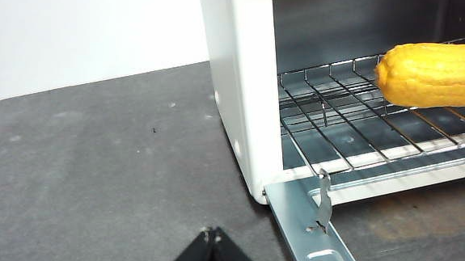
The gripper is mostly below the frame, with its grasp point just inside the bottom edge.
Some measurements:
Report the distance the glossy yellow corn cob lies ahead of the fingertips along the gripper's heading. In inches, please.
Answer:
5.9 inches
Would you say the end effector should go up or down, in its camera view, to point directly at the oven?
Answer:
Up
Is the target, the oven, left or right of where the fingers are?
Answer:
Right
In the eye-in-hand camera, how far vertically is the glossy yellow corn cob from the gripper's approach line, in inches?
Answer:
1.6 inches up
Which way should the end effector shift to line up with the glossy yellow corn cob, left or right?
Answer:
Right
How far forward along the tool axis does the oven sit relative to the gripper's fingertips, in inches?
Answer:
13.9 inches
